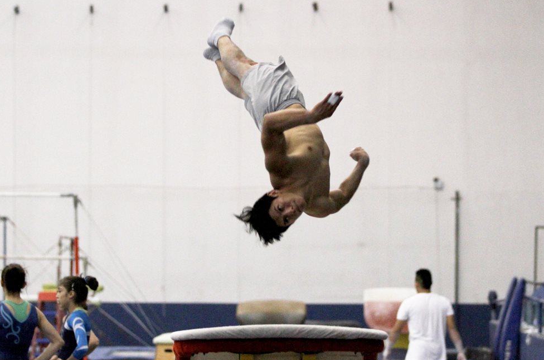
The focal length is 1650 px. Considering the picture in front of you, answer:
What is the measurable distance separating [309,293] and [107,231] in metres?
3.22

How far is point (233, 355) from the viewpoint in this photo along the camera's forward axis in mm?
7745

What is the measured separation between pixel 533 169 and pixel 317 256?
3508 mm

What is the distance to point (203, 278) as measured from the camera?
82.3 feet

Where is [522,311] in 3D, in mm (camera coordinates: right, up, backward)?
(2961, -1558, -19482)

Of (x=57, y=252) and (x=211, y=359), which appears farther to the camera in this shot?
(x=57, y=252)

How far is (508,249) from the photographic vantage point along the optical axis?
24.7 meters

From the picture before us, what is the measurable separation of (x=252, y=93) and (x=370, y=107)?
15541 mm

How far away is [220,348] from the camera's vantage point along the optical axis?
7690mm

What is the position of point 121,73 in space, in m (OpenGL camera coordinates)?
(-2.32, 1.63, -25.38)

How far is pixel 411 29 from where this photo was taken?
25.2 metres

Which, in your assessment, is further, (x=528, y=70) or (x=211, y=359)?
(x=528, y=70)

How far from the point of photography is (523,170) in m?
24.9

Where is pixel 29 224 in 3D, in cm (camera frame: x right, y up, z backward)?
(-370, -69, -2518)

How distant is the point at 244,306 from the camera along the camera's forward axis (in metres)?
21.9

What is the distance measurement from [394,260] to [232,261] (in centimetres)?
247

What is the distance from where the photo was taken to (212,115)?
2540 centimetres

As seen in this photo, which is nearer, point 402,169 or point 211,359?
point 211,359

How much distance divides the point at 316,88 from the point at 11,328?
15.7m

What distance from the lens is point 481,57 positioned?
82.1ft

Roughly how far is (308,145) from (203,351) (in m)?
2.00
